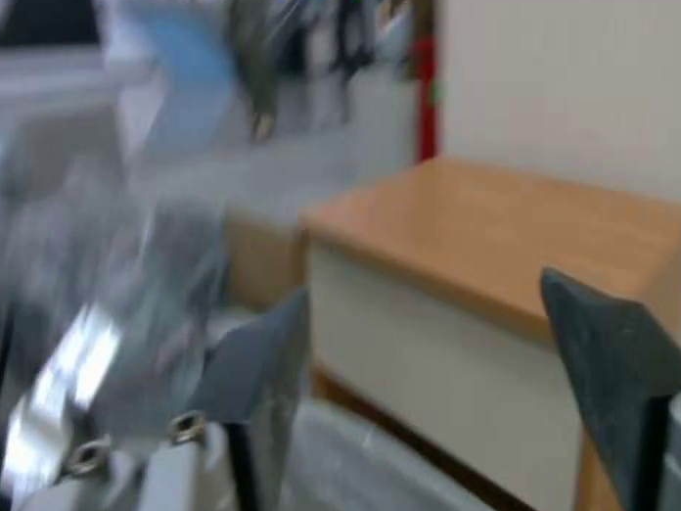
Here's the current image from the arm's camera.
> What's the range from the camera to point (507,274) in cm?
45.1cm
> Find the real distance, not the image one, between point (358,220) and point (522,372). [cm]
27.8cm
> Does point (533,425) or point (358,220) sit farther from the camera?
point (358,220)
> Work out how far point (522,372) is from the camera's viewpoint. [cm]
42.2cm
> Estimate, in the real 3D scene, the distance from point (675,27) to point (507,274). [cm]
35.4cm
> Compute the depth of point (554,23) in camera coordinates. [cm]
65.8cm
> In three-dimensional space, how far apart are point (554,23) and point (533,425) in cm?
45.1cm
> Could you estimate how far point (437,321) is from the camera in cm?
48.1cm
